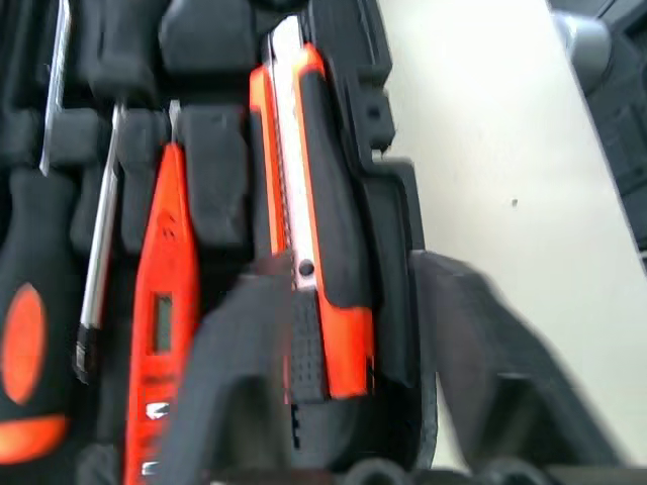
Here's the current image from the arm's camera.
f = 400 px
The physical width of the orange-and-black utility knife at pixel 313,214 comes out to 2.9cm.
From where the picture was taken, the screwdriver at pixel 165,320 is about 11.7cm away.
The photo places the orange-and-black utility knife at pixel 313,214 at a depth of 12.2cm.
